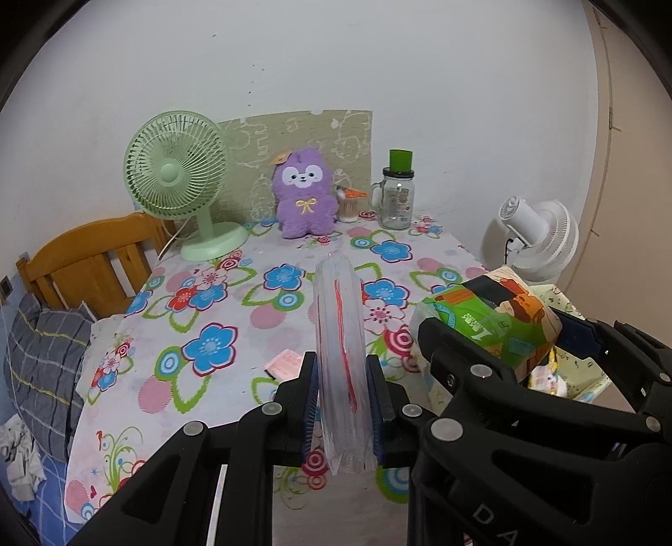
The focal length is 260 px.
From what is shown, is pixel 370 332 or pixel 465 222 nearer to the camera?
pixel 370 332

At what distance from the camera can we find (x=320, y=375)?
0.098 m

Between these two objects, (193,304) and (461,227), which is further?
(461,227)

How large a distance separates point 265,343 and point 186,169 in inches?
12.70

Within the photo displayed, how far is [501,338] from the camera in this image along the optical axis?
0.092m

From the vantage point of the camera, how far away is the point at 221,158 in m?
0.376

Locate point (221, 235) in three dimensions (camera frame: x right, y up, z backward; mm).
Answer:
(-270, 134, -543)

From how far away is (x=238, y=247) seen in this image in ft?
1.759

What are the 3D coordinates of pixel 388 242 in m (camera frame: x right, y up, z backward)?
(0.104, 0.109, -0.533)

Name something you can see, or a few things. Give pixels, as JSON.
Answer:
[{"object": "clear plastic sleeve", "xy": [338, 336]}]

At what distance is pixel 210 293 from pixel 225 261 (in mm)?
106

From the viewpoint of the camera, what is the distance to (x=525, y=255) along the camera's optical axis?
647 millimetres

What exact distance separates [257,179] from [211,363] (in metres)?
0.483

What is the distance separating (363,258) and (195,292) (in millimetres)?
315

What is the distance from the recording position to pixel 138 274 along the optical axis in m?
0.628

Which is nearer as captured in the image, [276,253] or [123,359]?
[123,359]

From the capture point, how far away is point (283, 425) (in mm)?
72

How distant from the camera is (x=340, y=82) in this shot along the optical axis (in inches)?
18.48
